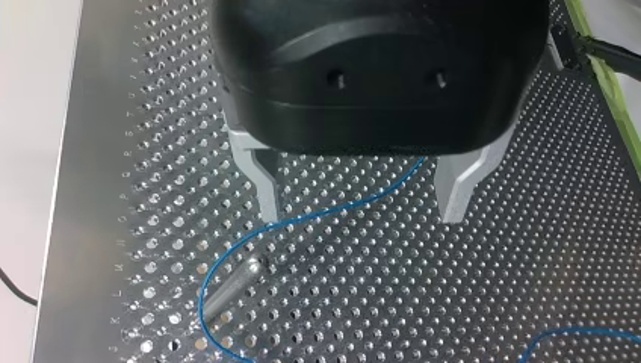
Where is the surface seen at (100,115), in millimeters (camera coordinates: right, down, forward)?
(-195, -69, 399)

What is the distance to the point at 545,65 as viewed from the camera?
74.9 cm

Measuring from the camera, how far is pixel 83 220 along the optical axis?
1.182 ft

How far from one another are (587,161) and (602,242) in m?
0.13

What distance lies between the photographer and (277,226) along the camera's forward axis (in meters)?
0.42

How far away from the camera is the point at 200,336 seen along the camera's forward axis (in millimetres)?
363

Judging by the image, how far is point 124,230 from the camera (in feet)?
1.21

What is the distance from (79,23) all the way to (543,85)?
0.64 meters

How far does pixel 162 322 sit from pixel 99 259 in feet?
0.23

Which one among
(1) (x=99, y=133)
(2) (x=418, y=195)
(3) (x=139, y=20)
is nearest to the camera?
(1) (x=99, y=133)

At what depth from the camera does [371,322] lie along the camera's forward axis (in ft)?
1.41

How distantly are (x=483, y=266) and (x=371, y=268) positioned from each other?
0.484 feet

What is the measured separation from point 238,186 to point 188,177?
0.148 feet

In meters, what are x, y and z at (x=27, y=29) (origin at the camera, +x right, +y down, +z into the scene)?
(-0.298, -0.166, 0.459)

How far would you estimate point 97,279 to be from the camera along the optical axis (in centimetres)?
34.8

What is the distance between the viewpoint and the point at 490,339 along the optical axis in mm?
482

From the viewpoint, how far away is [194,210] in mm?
403

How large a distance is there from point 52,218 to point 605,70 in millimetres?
885

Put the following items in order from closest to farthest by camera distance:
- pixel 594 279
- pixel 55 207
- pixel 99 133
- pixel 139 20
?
pixel 55 207 < pixel 99 133 < pixel 139 20 < pixel 594 279

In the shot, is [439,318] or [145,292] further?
[439,318]

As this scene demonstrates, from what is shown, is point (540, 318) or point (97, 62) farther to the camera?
point (540, 318)

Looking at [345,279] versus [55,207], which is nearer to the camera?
[55,207]

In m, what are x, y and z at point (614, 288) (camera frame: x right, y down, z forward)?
(0.376, 0.120, 0.599)
